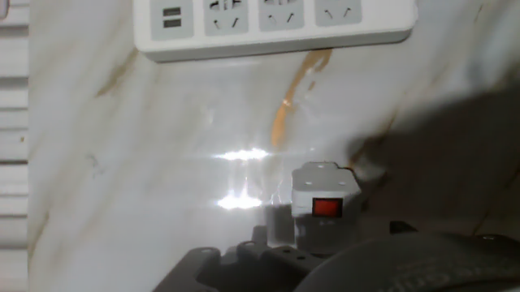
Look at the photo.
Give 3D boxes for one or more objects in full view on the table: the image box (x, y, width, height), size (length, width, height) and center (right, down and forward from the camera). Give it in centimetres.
- white plug adapter: [292, 162, 71, 93]; [5.8, 4.1, 7.6]; [4.5, 4.1, 26.3] cm

